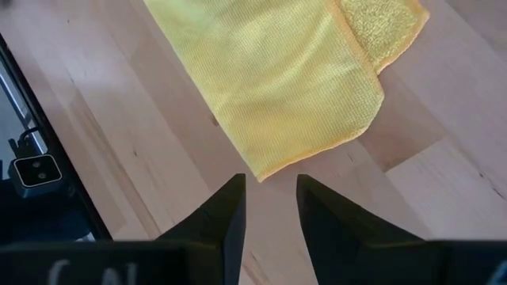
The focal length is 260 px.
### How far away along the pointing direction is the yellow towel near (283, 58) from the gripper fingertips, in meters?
Approximately 0.117m.

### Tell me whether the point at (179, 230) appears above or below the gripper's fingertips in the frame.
Below.

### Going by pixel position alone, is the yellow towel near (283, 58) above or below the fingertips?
Above.

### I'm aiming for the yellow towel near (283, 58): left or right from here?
Right.

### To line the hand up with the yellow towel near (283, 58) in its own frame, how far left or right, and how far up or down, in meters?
Right by 0.014m / up by 0.046m.

